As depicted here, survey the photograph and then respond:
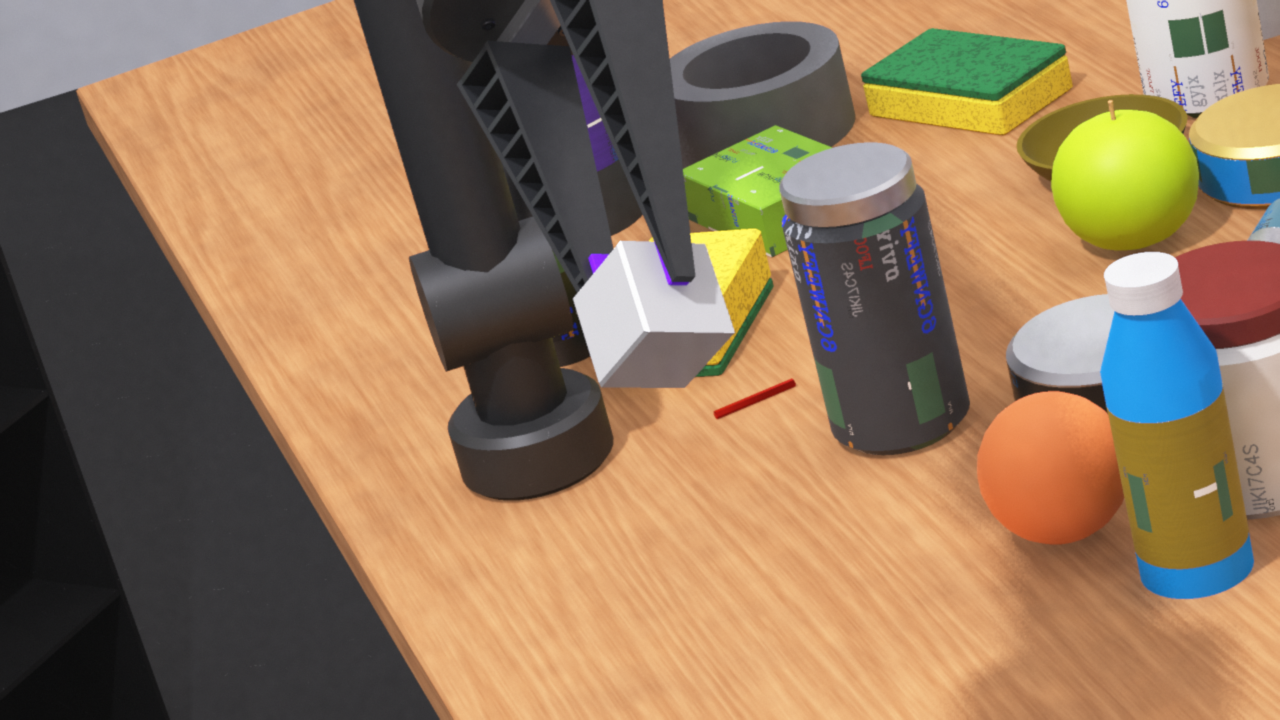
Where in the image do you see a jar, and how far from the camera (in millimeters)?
[873,298], 1514 millimeters

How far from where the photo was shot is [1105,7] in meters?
1.985

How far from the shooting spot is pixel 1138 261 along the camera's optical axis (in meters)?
1.352

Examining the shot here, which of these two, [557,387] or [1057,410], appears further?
[557,387]

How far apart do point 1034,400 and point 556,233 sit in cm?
42.3

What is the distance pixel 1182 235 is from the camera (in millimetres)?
1691

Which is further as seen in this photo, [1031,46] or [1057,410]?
[1031,46]

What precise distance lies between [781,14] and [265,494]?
1.553 m

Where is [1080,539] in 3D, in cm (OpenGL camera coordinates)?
(19.2, -7.8, -144.0)

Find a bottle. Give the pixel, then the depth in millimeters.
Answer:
(1172, 435), 1352 millimeters

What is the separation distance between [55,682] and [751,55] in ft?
4.478

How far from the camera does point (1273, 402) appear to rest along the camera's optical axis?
1400 millimetres

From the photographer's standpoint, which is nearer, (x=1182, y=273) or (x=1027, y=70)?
(x=1182, y=273)

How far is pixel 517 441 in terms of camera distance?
5.212ft

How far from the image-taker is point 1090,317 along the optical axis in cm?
155.8

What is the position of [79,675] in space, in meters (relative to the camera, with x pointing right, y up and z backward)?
(-0.518, -0.291, -3.051)

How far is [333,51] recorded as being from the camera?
223.9 cm

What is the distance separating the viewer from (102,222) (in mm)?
4339

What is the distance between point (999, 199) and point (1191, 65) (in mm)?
129
